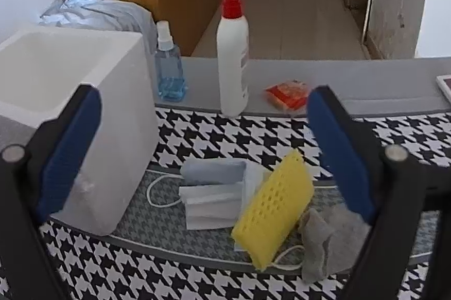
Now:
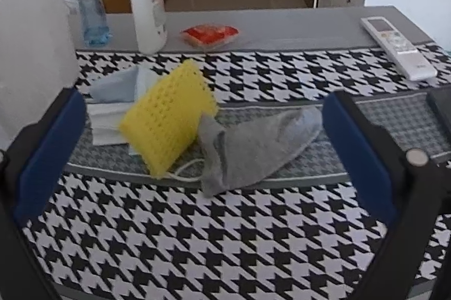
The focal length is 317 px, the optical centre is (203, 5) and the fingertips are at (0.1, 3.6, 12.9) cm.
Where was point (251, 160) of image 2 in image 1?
[345, 246]
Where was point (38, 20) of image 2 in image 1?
[126, 101]
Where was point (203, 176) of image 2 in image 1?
[305, 267]
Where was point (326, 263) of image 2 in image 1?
out of view
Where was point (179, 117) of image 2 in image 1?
[286, 213]
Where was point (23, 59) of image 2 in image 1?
[112, 148]
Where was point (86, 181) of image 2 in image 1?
[184, 269]
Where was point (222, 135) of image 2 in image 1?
[331, 234]
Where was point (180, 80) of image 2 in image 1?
[289, 176]
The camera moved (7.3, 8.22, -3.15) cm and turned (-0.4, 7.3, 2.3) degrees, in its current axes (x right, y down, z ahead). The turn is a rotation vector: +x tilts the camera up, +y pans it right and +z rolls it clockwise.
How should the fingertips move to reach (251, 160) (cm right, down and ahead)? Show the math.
In image 1: (345, 246)
Lens distortion: too large to triangulate
Estimated depth ≈ 26.1 cm
Right of the camera ≈ 4.4 cm
Down from the camera ≈ 14.1 cm
Offset = (right, down, depth) - fingertips = (4.4, 14.1, 26.1) - (0.1, 3.6, 12.9) = (4.3, 10.5, 13.2) cm
Between the fingers? no
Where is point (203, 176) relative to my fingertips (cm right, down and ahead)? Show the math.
In image 1: (305, 267)
Lens distortion: too large to triangulate
Estimated depth ≈ 23.6 cm
Right of the camera ≈ 0.0 cm
Down from the camera ≈ 14.4 cm
Offset = (right, down, depth) - fingertips = (0.0, 14.4, 23.6) - (0.1, 3.6, 12.9) = (-0.1, 10.8, 10.7) cm
Between the fingers? no
